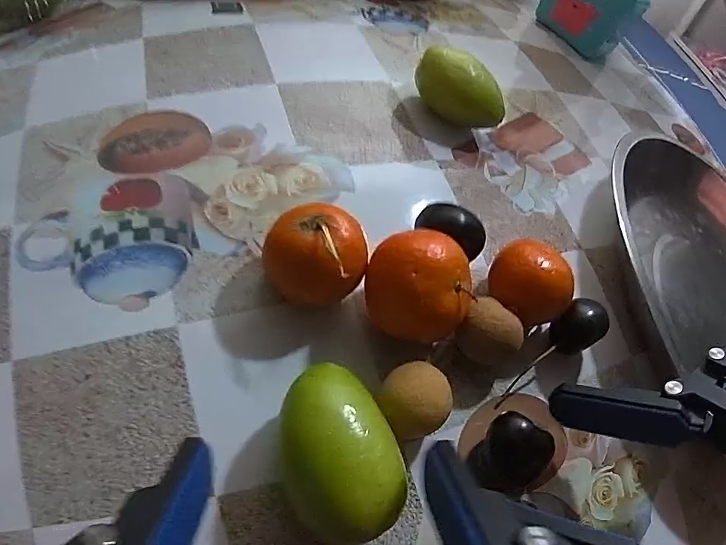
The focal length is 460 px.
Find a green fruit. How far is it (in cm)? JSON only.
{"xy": [343, 477], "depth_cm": 11.7}
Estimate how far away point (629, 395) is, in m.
0.133
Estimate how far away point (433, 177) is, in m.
0.210
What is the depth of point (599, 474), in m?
0.164
